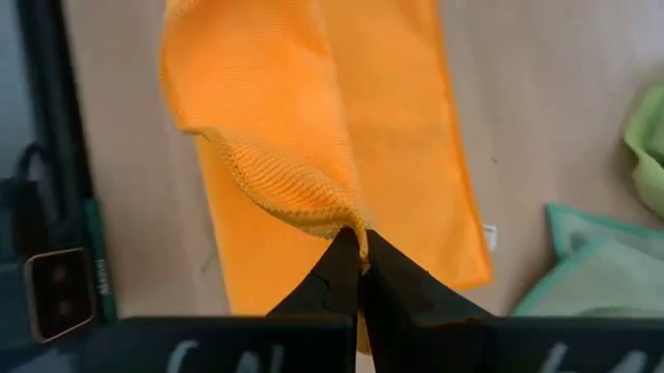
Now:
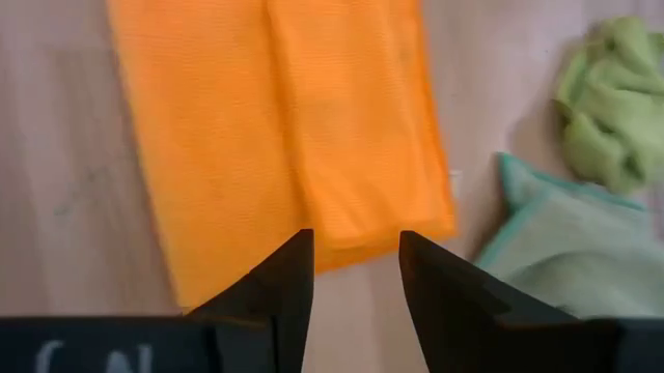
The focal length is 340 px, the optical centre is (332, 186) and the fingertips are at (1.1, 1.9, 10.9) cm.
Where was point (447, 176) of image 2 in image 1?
[484, 234]
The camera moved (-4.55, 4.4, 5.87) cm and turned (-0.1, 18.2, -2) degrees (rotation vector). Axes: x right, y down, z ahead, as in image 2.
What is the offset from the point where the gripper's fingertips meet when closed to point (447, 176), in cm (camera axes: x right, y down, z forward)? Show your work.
Same point in image 1: (484, 234)
Lens distortion: small
Without the rotation = (484, 234) rotated by (0.1, -18.2, 2) degrees = (365, 233)
Disparity in x = 365 − 447 = -82 px
Pixels from centre = 365 − 332 = 33 px
Depth = (focal length × move right − pixels from centre × move ahead) / disparity = (340 × (-4.55) − 33 × 5.87) / (-82) = (-1547 − 193.71) / (-82) = -1740.71 / (-82) = 21.2 cm
Right of the camera = (x − centre x) × depth / focal length = (447 − 332) × 21.2 / 340 = 7.2 cm
Down from the camera = (y − centre y) × depth / focal length = (176 − 186) × 21.2 / 340 = -0.6 cm
Offset = (right, down, depth) − fingertips = (7.2, -0.6, 21.2) − (1.1, 1.9, 10.9) = (6.1, -2.5, 10.3) cm
Would closing now pinch that exact spot? no
